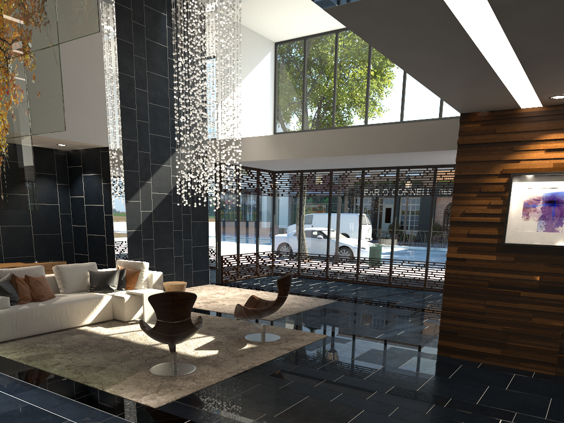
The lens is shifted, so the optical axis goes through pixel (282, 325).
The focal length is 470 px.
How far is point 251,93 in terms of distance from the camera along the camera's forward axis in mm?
11658

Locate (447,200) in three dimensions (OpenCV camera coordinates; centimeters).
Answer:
(367, -277, 1053)

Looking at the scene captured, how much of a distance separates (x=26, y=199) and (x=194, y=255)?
694 cm

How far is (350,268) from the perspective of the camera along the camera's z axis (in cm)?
1212

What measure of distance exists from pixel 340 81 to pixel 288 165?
2411 millimetres

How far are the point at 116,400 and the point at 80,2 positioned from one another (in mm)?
3041

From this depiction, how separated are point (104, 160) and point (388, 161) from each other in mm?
5621

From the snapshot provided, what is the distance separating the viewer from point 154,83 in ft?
30.2

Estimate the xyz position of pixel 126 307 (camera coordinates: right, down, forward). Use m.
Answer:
(-2.35, -0.27, 7.19)

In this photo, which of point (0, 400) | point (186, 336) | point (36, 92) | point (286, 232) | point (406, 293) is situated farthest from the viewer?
point (286, 232)

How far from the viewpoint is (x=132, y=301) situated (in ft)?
23.8

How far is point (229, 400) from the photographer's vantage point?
4342 mm

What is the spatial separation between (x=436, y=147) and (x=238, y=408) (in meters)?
6.40

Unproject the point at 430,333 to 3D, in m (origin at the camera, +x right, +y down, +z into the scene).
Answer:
(2.20, 0.12, 7.02)

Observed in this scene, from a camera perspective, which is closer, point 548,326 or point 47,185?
point 548,326

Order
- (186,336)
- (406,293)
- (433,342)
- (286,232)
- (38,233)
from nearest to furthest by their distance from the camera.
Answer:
(186,336) < (433,342) < (38,233) < (406,293) < (286,232)

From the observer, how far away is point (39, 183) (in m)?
8.92

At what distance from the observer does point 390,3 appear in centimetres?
259

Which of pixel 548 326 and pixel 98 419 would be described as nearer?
pixel 98 419

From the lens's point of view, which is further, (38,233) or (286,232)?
(286,232)

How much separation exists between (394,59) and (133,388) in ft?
11.8

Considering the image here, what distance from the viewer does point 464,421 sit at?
13.1ft

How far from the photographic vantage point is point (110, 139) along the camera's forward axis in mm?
8584
